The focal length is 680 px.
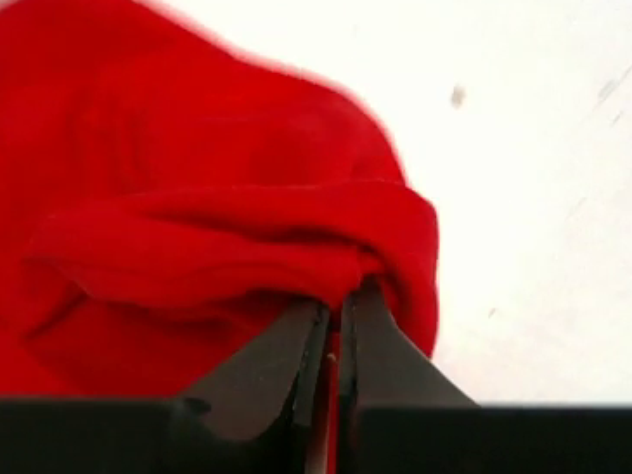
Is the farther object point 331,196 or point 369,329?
point 331,196

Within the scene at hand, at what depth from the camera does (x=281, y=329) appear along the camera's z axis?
0.106 m

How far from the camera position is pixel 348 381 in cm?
8.6

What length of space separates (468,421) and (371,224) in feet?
0.341

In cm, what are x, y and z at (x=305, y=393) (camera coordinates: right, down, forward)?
(-0.1, 1.9, 8.5)

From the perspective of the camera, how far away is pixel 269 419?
7.0 cm

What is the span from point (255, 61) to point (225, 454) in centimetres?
27.0

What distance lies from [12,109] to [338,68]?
135 mm

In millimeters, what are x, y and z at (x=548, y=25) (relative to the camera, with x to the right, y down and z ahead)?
(110, -101, 310)

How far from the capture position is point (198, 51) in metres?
0.288

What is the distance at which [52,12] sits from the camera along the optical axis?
28.0cm

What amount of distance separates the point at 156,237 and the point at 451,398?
80 mm

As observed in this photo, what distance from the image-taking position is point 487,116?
306 mm

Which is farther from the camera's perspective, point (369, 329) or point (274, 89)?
point (274, 89)

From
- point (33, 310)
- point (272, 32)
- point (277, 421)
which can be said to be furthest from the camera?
point (272, 32)

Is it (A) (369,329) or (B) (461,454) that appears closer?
(B) (461,454)

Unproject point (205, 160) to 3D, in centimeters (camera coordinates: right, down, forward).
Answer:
(-4.0, -2.8, 25.1)

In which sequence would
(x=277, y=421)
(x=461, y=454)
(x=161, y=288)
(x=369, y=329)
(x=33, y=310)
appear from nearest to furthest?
(x=461, y=454) → (x=277, y=421) → (x=369, y=329) → (x=161, y=288) → (x=33, y=310)

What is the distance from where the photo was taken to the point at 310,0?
0.306 meters

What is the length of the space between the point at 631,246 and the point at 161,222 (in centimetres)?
24.2

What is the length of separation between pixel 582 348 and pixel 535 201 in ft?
0.230

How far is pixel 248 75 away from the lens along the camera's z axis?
286mm

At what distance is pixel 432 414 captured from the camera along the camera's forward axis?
0.034 meters
